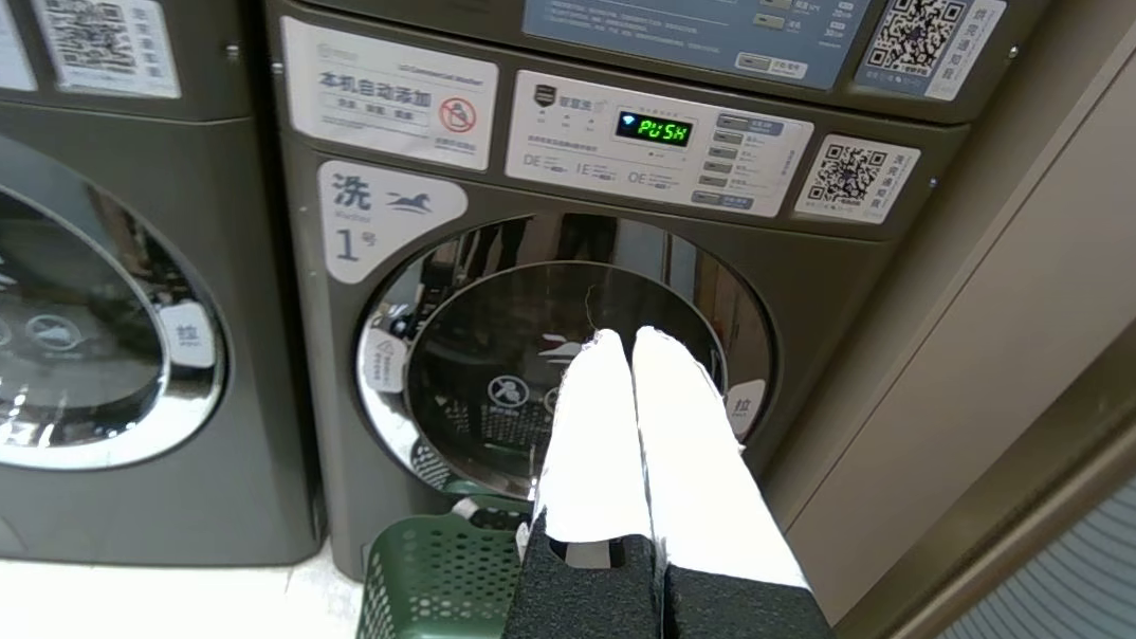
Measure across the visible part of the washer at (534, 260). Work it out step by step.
Real size ≈ 68.8 cm
Endpoints: (301, 288), (916, 215)
Apparent size = √((916 − 301)² + (288 − 215)²) = 619 px
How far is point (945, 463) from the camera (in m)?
1.003
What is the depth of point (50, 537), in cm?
112.7
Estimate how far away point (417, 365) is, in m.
0.866
